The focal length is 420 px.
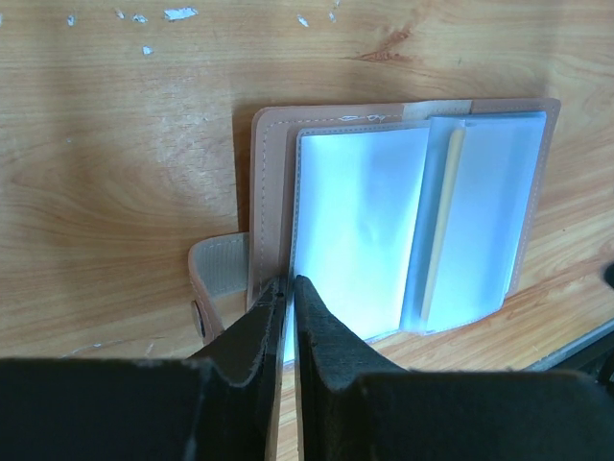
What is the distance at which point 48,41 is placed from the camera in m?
0.10

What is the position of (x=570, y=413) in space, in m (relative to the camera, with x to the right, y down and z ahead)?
(0.020, 0.014, 0.032)

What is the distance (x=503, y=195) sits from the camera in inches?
7.32

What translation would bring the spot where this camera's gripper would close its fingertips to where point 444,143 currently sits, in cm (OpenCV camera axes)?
(6.0, -5.2, 1.3)

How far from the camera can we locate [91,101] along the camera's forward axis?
105 mm

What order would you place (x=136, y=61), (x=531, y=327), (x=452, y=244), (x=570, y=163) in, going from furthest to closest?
1. (x=531, y=327)
2. (x=570, y=163)
3. (x=452, y=244)
4. (x=136, y=61)

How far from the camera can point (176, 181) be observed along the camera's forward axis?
0.12 metres

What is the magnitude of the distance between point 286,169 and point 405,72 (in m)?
0.06

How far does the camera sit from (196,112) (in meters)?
0.12

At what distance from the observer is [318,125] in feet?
0.45

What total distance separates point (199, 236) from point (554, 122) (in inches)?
7.29

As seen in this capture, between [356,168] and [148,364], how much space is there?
0.398 ft

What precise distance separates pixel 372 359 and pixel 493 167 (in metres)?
0.13

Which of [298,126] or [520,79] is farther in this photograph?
[520,79]

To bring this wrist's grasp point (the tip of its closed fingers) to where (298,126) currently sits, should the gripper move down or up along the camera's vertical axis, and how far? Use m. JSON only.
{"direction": "up", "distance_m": 0.053}

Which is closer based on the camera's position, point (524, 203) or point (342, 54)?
point (342, 54)

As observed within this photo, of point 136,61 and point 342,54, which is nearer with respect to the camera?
point 136,61

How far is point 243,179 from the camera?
0.440ft

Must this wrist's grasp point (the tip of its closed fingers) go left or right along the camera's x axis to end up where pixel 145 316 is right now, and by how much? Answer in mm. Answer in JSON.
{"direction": "left", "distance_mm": 45}

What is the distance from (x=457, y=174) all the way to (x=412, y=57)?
48 mm

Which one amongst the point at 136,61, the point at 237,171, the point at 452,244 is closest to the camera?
the point at 136,61

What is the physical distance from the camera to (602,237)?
0.29 meters

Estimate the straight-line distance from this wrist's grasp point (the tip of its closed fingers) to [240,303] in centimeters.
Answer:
1.9

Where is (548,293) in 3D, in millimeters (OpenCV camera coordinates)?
(156, 41, 272)

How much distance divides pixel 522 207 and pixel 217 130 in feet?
0.49

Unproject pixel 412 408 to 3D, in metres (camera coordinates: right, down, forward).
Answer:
(0.008, 0.014, 0.032)

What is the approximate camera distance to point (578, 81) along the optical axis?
0.704 ft
